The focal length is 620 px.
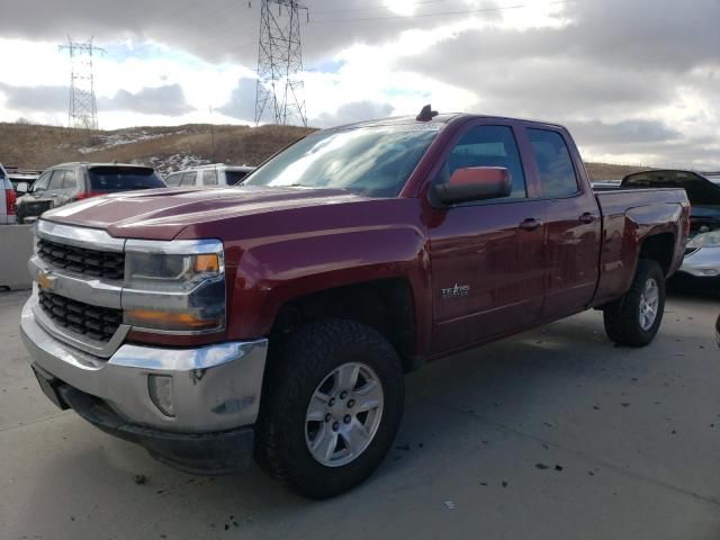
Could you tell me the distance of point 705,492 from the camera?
10.2 feet

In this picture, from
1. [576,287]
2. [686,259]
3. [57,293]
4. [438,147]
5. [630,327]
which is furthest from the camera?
[686,259]

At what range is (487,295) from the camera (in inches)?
146

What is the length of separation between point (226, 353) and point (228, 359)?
0.08ft

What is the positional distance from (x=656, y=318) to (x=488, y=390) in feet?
7.58

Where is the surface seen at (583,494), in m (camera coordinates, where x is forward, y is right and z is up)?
(3.06, 1.11, -1.11)

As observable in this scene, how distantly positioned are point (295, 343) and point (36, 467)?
1676 millimetres

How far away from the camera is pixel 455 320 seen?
3.53 meters

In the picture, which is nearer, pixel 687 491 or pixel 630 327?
pixel 687 491

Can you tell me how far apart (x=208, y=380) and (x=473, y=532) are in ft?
4.44

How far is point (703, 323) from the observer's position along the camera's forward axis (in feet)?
22.0

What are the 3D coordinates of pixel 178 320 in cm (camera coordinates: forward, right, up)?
(247, -73, -20)

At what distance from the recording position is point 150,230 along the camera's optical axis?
8.35 feet

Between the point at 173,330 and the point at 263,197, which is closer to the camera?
the point at 173,330

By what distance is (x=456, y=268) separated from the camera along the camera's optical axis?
11.4ft

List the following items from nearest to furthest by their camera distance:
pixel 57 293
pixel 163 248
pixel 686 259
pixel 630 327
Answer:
pixel 163 248 → pixel 57 293 → pixel 630 327 → pixel 686 259

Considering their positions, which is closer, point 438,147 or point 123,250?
point 123,250

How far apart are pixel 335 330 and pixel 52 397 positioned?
1.44 m

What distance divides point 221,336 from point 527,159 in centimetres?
267

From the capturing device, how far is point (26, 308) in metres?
3.43

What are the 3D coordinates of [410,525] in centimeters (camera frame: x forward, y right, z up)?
(278, 23, -115)

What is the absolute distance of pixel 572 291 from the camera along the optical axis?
451 cm

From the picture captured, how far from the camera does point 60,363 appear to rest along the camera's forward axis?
9.26ft
